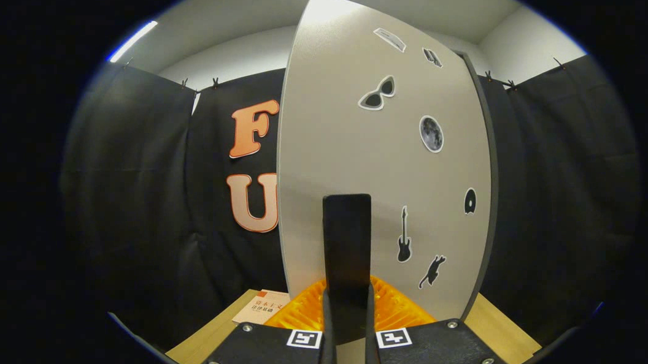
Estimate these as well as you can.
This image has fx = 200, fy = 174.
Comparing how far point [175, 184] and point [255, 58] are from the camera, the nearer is point [175, 184].
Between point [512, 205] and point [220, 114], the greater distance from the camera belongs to point [220, 114].
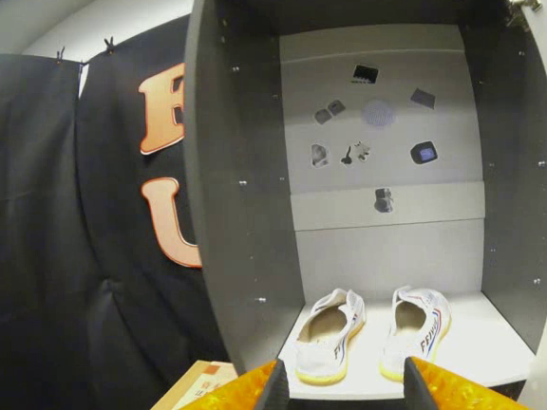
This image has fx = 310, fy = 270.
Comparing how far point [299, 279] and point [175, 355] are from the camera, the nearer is point [299, 279].
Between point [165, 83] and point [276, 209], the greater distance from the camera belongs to point [165, 83].
